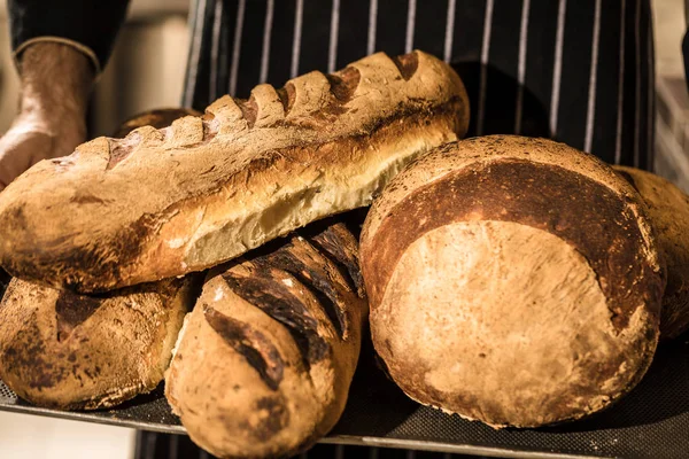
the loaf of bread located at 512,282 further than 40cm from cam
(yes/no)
Yes
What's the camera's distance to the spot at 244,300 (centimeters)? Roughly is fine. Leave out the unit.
69
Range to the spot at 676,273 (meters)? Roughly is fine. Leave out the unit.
0.73
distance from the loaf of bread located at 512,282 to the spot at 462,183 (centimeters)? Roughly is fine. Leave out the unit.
9
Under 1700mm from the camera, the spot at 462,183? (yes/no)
Yes
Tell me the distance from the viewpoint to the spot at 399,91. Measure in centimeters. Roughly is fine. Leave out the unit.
80
